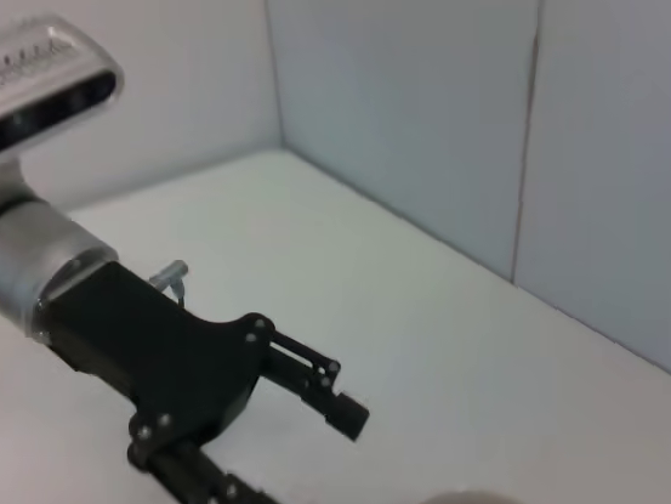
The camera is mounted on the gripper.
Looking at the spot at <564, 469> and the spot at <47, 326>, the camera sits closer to the spot at <47, 326>.
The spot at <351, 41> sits 0.713 m from the camera.
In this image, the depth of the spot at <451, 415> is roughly 0.504 m.
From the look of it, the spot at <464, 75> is 0.596 m from the camera.
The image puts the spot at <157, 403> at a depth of 0.301 m.
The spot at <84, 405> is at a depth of 0.537 m.
